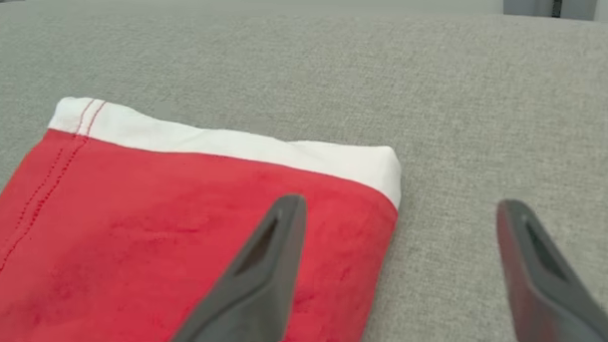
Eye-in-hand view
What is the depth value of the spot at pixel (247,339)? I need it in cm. It's roughly 7.8 cm from the lens.
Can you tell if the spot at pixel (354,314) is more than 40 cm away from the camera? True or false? false
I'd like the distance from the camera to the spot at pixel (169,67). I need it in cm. Somewhere near 36.9 cm.
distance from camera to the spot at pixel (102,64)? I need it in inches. 15.7 in.
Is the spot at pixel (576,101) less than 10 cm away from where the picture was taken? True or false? false
